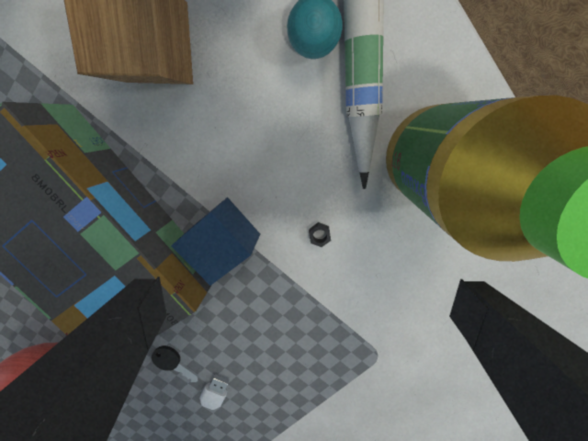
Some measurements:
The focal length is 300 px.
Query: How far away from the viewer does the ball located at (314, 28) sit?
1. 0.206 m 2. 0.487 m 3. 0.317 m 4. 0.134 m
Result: 4
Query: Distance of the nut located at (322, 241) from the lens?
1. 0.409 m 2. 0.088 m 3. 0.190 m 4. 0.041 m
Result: 3
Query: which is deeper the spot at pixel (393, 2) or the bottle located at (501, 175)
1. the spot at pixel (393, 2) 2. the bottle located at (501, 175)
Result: 1
